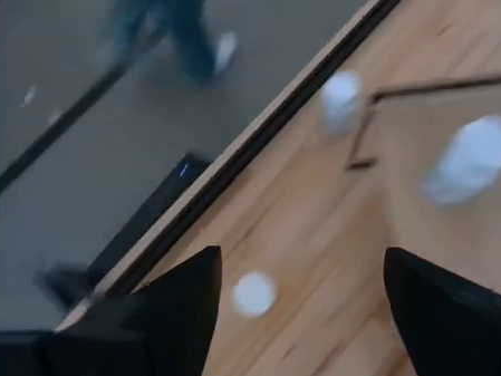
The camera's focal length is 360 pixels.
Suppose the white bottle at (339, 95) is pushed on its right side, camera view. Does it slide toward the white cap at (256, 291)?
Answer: Yes
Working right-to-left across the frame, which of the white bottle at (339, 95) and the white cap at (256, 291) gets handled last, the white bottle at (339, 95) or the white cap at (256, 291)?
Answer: The white cap
